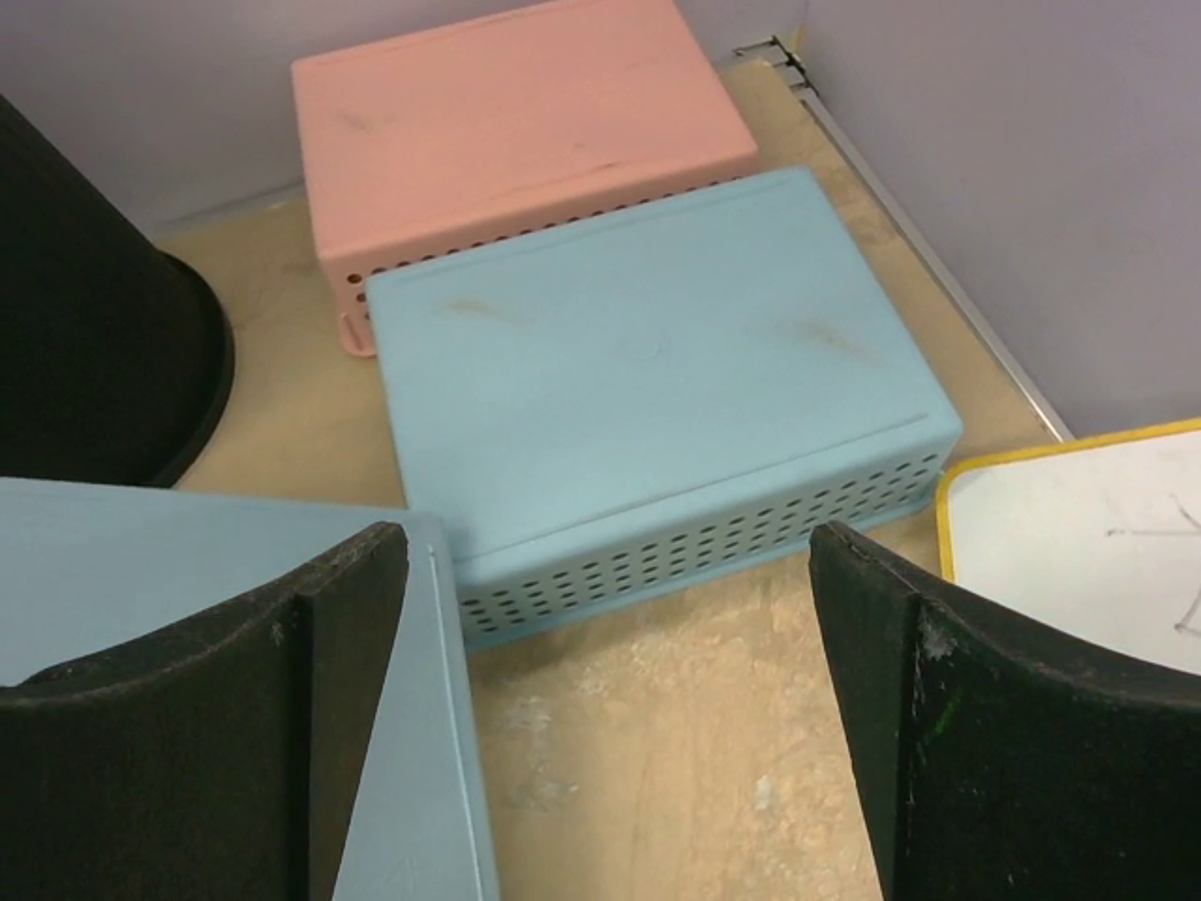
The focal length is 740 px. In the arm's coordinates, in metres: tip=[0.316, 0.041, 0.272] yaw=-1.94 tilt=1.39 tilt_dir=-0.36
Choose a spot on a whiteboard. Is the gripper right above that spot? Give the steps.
Whiteboard: pixel (1087, 545)
Going straight down, the gripper lands at: (642, 732)
Error right in the picture: about 0.214 m
Error up in the picture: about 0.071 m
Picture right, in the arm's axes = (cos(yaw), sin(yaw)) = (cos(-1.94), sin(-1.94)) = (-0.361, -0.933)
Picture up, in the arm's axes = (-sin(yaw), cos(yaw)) = (0.933, -0.361)
Move = error right * picture right + error up * picture up = 0.214 * (-0.361, -0.933) + 0.071 * (0.933, -0.361) = (-0.011, -0.225) m
Target = tip + move = (0.316, 0.041) + (-0.011, -0.225) = (0.305, -0.184) m
Distance to move = sqrt((-0.011)^2 + (-0.225)^2) = 0.225 m
Lined up (within 0.02 m)? 0.225 >= 0.02, so no
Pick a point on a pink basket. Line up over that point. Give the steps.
Pink basket: pixel (505, 132)
Going straight down, the gripper lands at: (642, 732)
Error right in the picture: about -0.074 m
Error up in the picture: about 0.339 m
Picture right, in the arm's axes = (cos(yaw), sin(yaw)) = (cos(-1.94), sin(-1.94)) = (-0.361, -0.933)
Picture up, in the arm's axes = (-sin(yaw), cos(yaw)) = (0.933, -0.361)
Move = error right * picture right + error up * picture up = -0.074 * (-0.361, -0.933) + 0.339 * (0.933, -0.361) = (0.343, -0.053) m
Target = tip + move = (0.316, 0.041) + (0.343, -0.053) = (0.659, -0.012) m
Distance to move = sqrt(0.343^2 + (-0.053)^2) = 0.347 m
Lined up before the move (within 0.02 m)? 0.347 >= 0.02, so no
